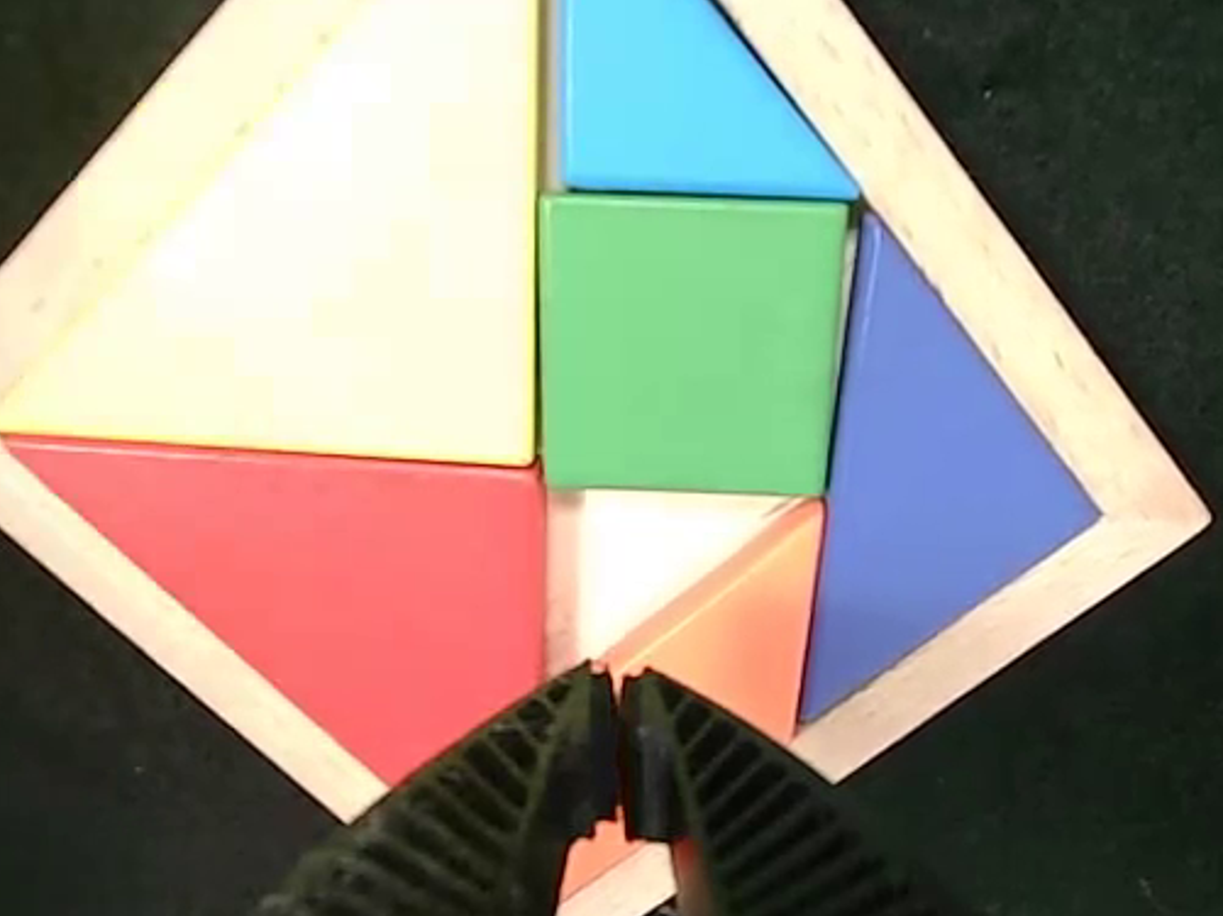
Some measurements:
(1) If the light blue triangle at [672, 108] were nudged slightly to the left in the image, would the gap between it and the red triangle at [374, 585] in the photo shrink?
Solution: yes
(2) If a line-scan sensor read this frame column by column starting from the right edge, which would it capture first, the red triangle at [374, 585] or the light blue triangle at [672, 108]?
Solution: the light blue triangle
